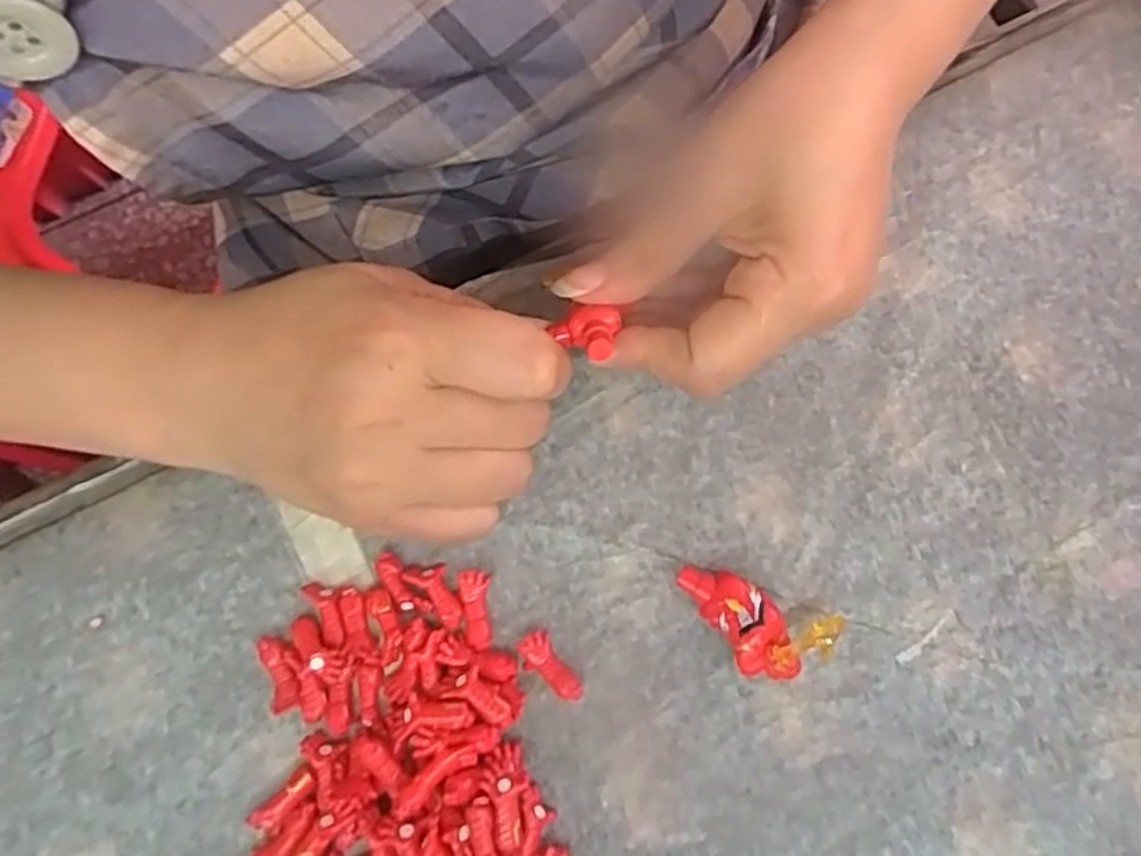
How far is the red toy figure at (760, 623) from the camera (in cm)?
23.5
